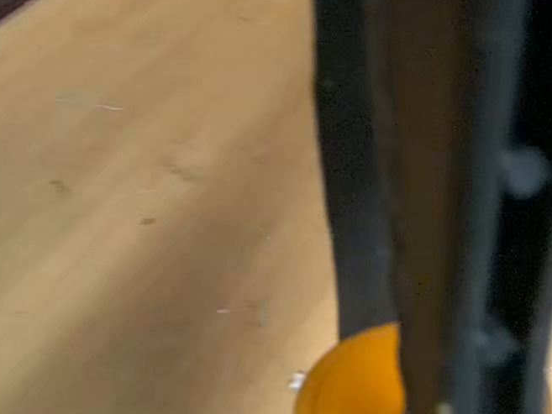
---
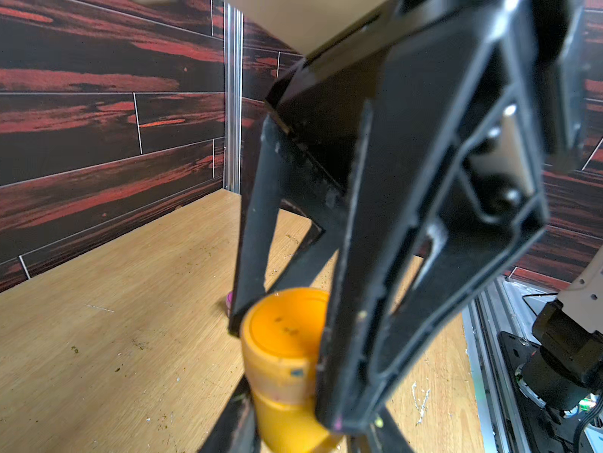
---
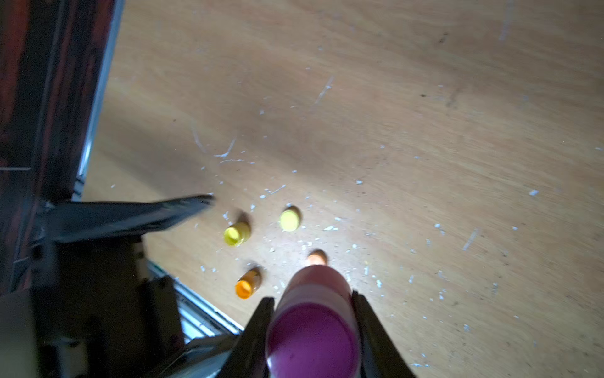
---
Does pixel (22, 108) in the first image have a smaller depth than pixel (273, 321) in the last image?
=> no
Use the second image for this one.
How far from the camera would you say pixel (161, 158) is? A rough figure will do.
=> approx. 22 in
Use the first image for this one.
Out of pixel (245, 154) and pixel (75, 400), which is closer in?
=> pixel (75, 400)
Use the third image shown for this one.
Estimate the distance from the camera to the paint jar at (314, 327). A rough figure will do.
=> approx. 3 in
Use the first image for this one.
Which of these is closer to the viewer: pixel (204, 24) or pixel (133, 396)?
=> pixel (133, 396)
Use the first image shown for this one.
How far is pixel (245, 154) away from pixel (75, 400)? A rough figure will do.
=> approx. 6 in
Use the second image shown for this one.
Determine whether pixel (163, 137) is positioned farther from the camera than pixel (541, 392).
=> yes
